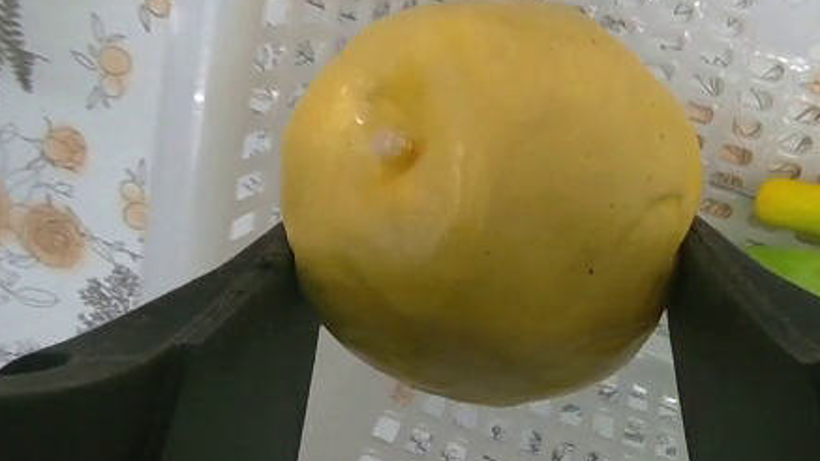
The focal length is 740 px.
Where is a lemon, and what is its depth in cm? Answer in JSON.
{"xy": [490, 186], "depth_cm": 10.4}
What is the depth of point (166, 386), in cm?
7.3
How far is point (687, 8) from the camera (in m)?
0.23
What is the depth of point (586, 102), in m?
0.11
